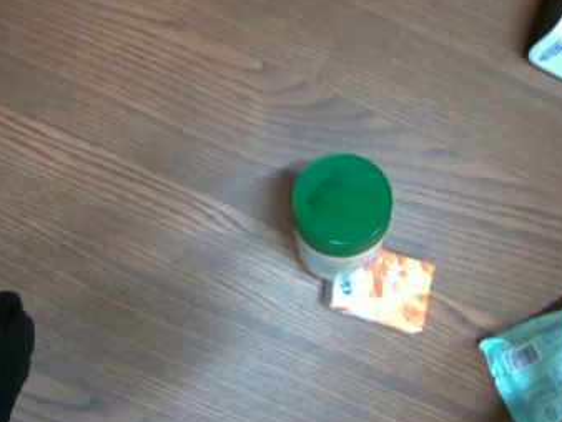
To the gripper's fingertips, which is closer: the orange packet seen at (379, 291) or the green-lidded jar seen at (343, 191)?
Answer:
the green-lidded jar
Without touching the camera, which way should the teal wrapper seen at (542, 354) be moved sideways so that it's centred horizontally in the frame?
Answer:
left
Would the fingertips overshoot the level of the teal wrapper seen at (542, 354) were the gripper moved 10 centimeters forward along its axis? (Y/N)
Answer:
N
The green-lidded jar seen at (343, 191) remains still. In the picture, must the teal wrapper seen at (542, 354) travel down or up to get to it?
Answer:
up
